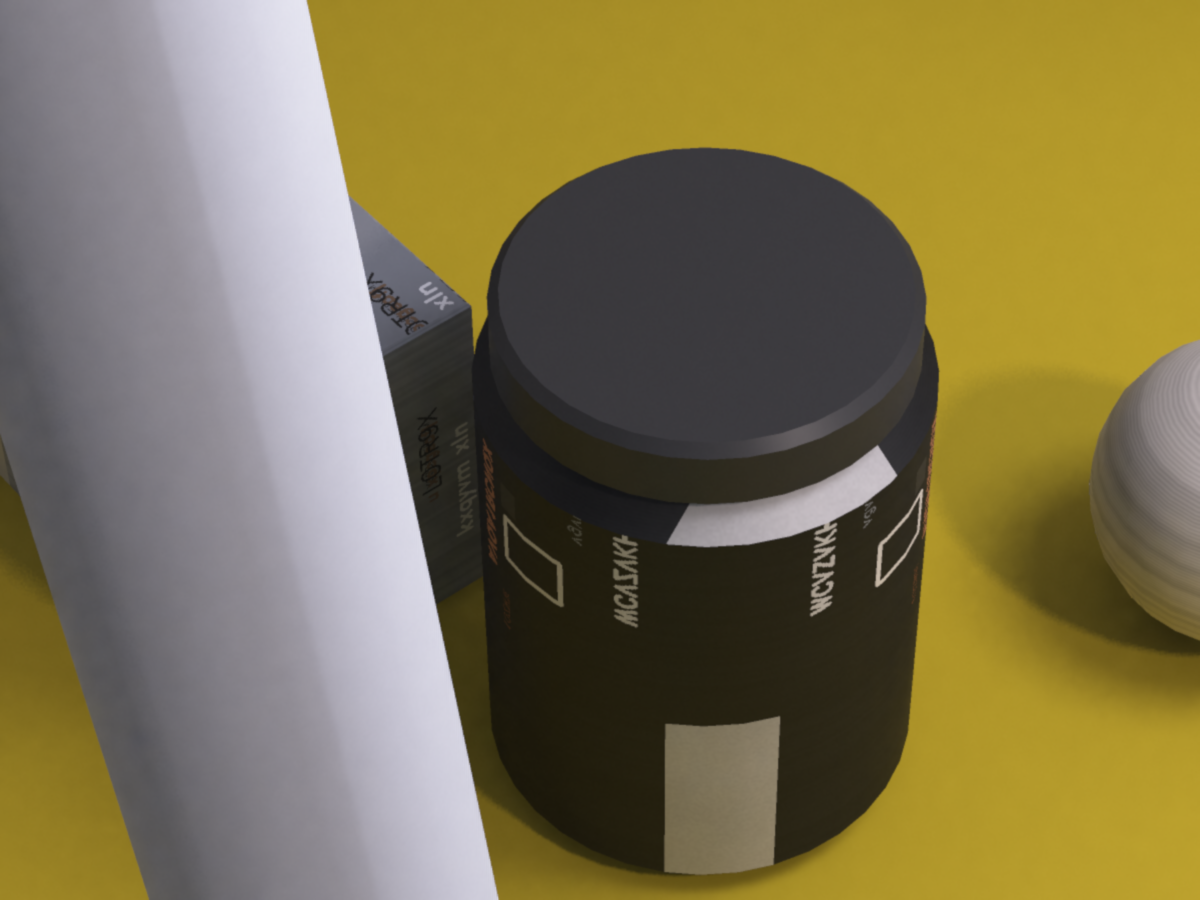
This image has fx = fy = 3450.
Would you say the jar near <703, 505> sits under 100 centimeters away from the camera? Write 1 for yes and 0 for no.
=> 1
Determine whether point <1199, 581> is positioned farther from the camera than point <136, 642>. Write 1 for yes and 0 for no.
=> 1
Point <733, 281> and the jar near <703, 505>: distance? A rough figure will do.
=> 4 centimeters
